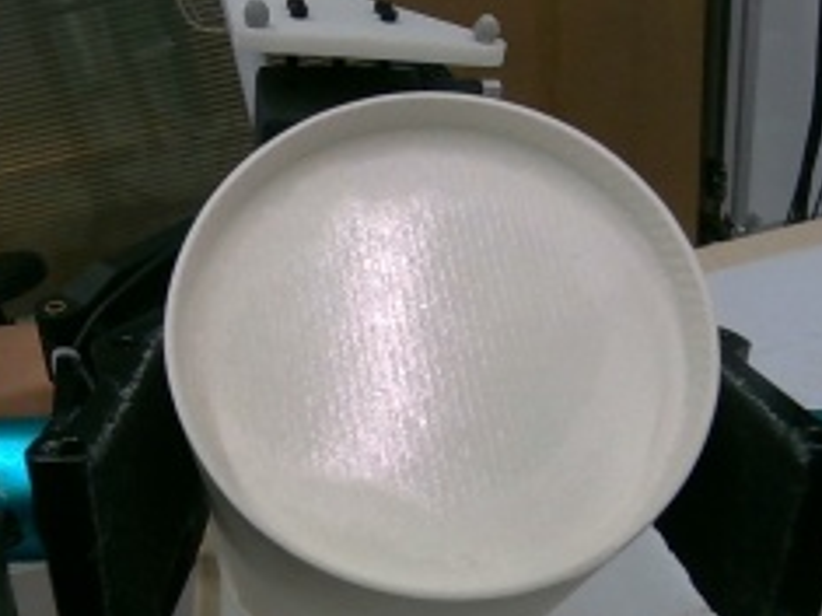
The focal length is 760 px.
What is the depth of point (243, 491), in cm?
8.3
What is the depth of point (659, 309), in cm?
9.2
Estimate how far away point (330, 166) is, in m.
0.098
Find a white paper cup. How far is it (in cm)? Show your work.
Pixel: (442, 341)
Opposite edges: (198, 454), (709, 306)
Span in the image = sqrt((709 - 198)^2 + (454 - 306)^2) = 532 px
True span: about 6.2 cm
Distance from the camera = focal length * true span / span in the image = 760 * 6.2 / 532 = 8.9 cm
